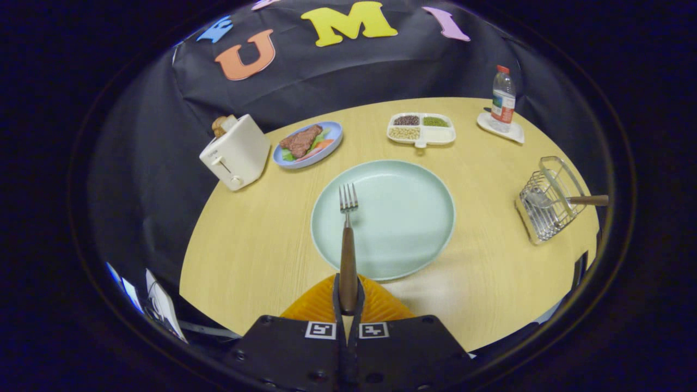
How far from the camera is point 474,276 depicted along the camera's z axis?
15.5 centimetres

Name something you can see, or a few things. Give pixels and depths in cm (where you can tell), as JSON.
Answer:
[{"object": "wire cutlery holder", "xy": [546, 206]}, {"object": "fork", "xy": [348, 239]}, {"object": "plate", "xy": [414, 228], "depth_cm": 22.4}]

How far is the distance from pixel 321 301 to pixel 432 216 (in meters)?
0.19

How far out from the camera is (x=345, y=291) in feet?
0.34

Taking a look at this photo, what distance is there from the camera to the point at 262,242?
11.00 inches

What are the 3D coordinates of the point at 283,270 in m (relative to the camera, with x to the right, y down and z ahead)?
(-0.107, 0.124, 0.231)

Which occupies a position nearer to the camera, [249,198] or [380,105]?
[249,198]

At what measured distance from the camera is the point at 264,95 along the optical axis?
58.4cm

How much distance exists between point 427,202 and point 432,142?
167 mm

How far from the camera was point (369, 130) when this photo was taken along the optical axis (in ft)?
1.46

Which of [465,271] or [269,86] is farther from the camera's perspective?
[269,86]

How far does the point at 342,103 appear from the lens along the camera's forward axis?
0.67 meters

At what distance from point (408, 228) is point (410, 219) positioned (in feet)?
0.05

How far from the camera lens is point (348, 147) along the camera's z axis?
0.41 metres

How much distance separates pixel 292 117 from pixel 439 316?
0.91m

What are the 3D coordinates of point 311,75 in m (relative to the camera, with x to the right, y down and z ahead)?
(-0.181, -0.610, 0.544)

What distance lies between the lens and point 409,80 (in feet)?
1.85
